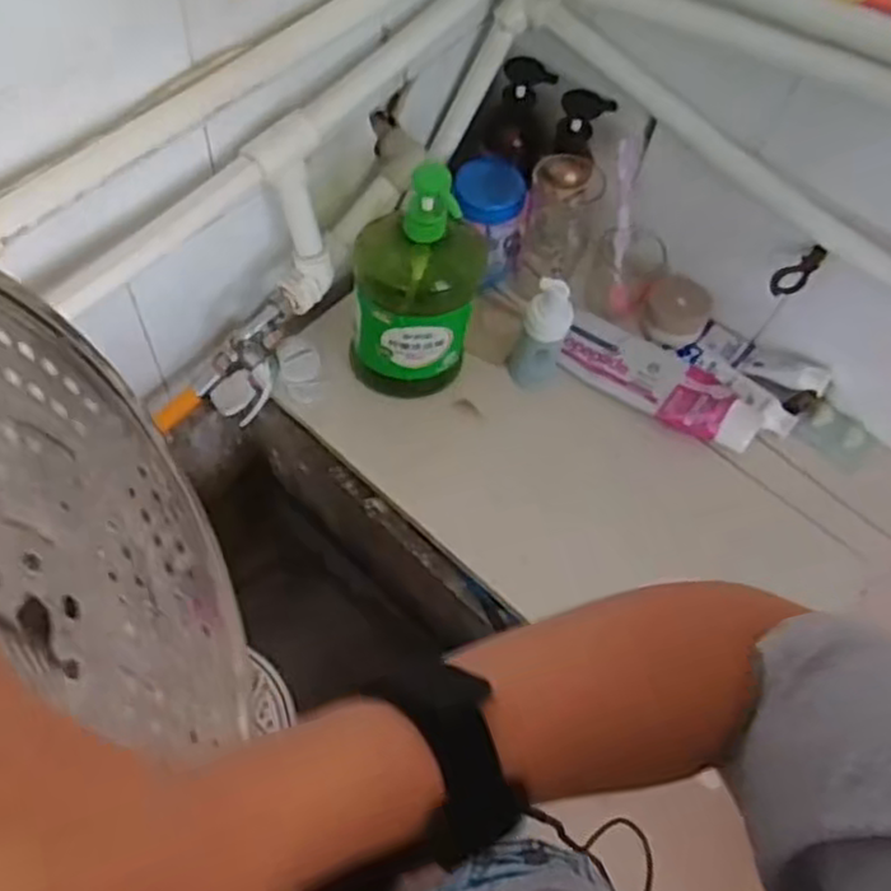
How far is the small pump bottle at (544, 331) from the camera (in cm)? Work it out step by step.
Endpoints: (561, 279), (525, 387)
Physical size ≈ 11.2 cm
Size in pixels = √((561 − 525)² + (387 − 279)²) = 114 px
Focal length ≈ 820 px
Depth = focal length × physical size / size in pixels = 820 × 11.2 / 114 = 80.6 cm
